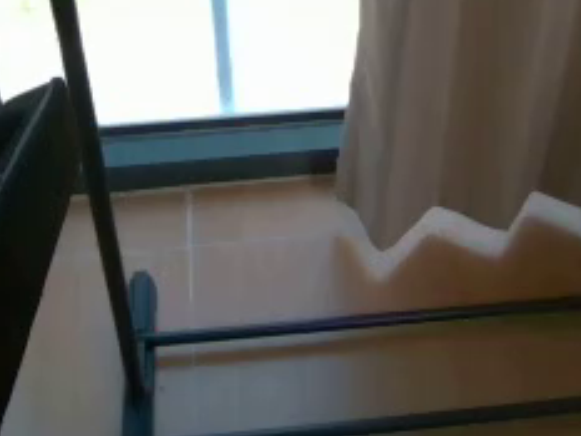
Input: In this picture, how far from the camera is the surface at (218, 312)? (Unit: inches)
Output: 49.2
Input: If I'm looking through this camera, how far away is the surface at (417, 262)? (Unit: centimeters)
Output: 131.3
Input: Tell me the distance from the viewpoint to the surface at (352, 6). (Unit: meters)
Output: 1.306
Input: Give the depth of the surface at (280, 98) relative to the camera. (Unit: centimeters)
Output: 143.5
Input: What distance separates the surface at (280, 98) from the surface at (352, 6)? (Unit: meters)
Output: 0.220
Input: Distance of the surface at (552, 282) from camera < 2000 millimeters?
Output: yes
